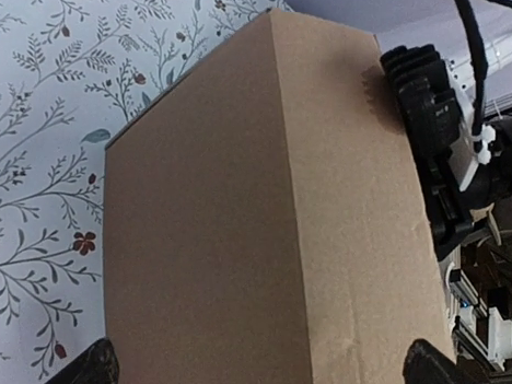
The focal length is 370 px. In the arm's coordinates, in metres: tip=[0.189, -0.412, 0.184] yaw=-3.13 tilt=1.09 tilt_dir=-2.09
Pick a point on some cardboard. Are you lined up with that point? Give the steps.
Cardboard: at (275, 282)
Where the gripper would land if lowered straight down: (70, 335)
Error right in the picture ≈ 0.025 m
Error up in the picture ≈ 0.029 m
Picture right, in the arm's axes = (cos(yaw), sin(yaw)) = (cos(-3.13), sin(-3.13)) = (-1.000, -0.012)
Picture up, in the arm's axes = (-sin(yaw), cos(yaw)) = (0.012, -1.000)
Move = error right · picture right + error up · picture up = 0.025 · (-1.000, -0.012) + 0.029 · (0.012, -1.000) = (-0.025, -0.029) m
Goal = tip + move = (0.189, -0.412) + (-0.025, -0.029) = (0.164, -0.441) m
Length of the move = √((-0.025)² + (-0.029)²) = 0.038 m
Lined up (within 0.02 m)? 0.038 ≥ 0.02, so no
